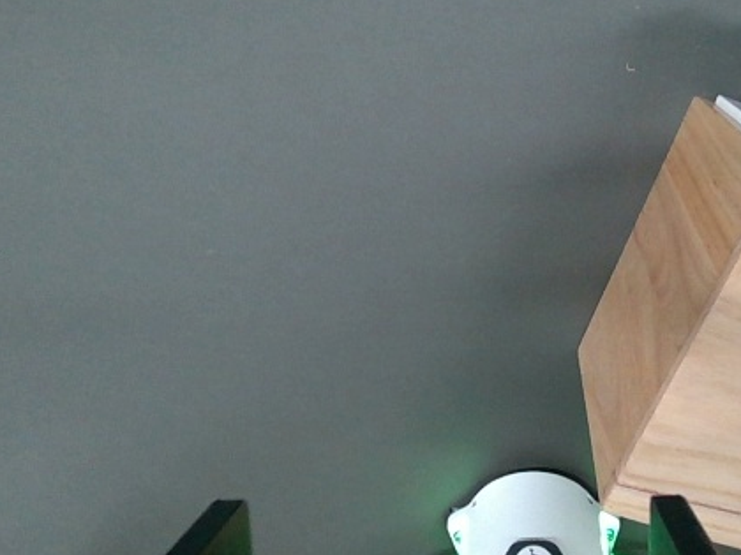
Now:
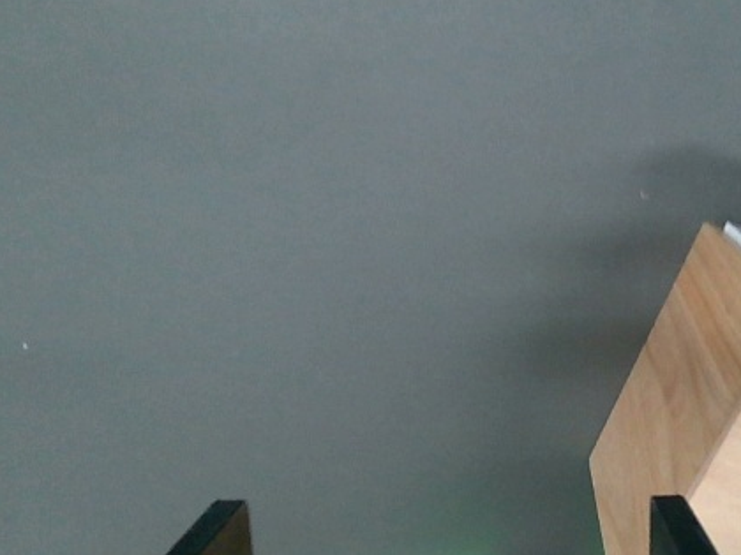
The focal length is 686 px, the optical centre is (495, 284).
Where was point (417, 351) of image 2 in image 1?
[397, 243]
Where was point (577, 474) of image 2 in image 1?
[566, 363]
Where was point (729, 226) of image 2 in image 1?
[721, 99]
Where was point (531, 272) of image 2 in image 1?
[513, 155]
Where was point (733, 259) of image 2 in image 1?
[722, 130]
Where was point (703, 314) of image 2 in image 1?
[690, 190]
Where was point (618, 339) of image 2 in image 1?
[605, 224]
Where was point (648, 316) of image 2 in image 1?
[636, 199]
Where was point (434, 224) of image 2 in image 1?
[408, 106]
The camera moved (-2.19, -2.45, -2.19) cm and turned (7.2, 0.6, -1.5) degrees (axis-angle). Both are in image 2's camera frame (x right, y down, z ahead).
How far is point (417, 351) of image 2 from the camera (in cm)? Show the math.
In image 1: (397, 243)
Lens distortion: small
Without the rotation = (397, 243) rotated by (-7.2, -0.6, 1.5) degrees = (390, 327)
Shift in x = 390 - 417 = -27 px
Pixels from centre = 390 - 495 = -105 px
Depth = (focal length × move right - pixels from centre × move ahead) / shift = (686 × (-2.19) - (-105) × (-2.19)) / (-27) = (-1502.34 - 229.95) / (-27) = -1732.29 / (-27) = 64.2 cm
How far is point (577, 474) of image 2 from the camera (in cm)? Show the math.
In image 1: (566, 363)
Lens distortion: small
Without the rotation = (566, 363) rotated by (-7.2, -0.6, 1.5) degrees = (557, 454)
Shift in x = 557 - 577 = -20 px
Pixels from centre = 557 - 495 = 62 px
Depth = (focal length × move right - pixels from centre × move ahead) / shift = (686 × (-2.19) - 62 × (-2.19)) / (-20) = (-1502.34 - (-135.78)) / (-20) = -1366.56 / (-20) = 68.3 cm
